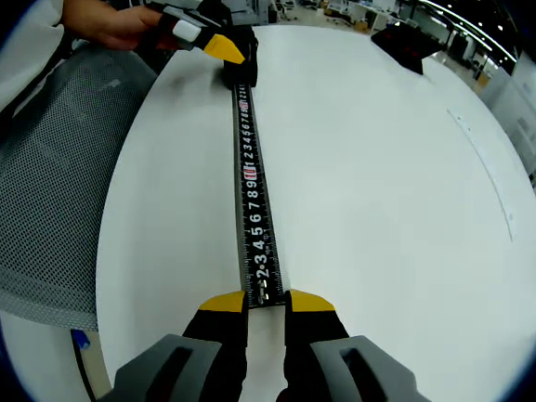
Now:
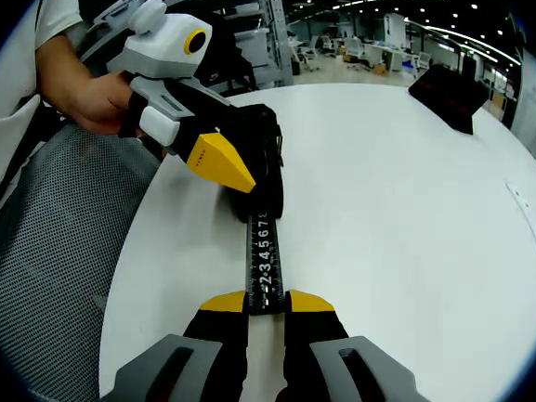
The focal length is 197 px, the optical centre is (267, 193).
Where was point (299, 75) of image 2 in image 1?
[275, 22]
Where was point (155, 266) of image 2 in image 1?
[164, 125]
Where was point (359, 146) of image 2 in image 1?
[315, 61]
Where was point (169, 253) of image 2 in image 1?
[176, 116]
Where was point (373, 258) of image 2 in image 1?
[318, 109]
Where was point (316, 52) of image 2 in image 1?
[296, 3]
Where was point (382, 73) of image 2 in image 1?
[362, 30]
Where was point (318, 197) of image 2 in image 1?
[281, 81]
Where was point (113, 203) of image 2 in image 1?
[123, 101]
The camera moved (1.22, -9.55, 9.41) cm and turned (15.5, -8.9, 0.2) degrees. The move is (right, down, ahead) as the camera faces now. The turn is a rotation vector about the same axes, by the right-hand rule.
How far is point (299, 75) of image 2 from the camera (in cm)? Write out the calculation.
Match in image 1: (275, 22)
Lens distortion: too large to triangulate
Estimated depth ~ 315.4 cm
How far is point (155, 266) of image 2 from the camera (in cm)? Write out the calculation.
Match in image 1: (164, 125)
Lens distortion: too large to triangulate
Estimated depth ~ 16.0 cm
